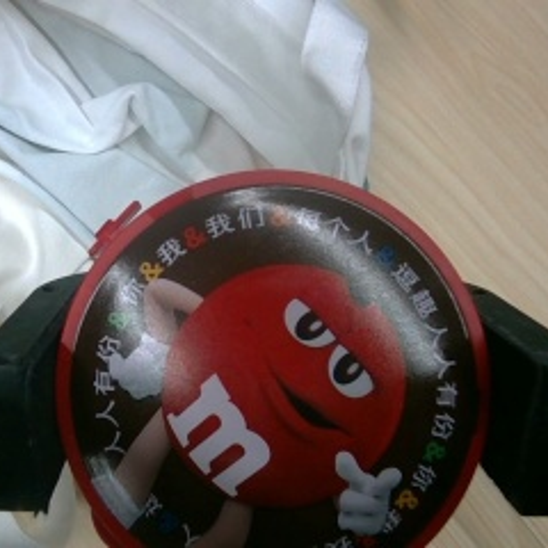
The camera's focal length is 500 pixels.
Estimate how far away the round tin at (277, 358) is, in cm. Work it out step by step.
True span ≈ 6.0 cm
Endpoints: (60, 358), (485, 358)
Span in pixels = 485 - 60 = 425 px
Distance from the camera = focal length × true span / span in pixels = 500 × 6.0 / 425 = 7.1 cm
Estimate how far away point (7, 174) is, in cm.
26.5
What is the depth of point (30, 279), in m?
0.27
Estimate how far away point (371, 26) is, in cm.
31.0
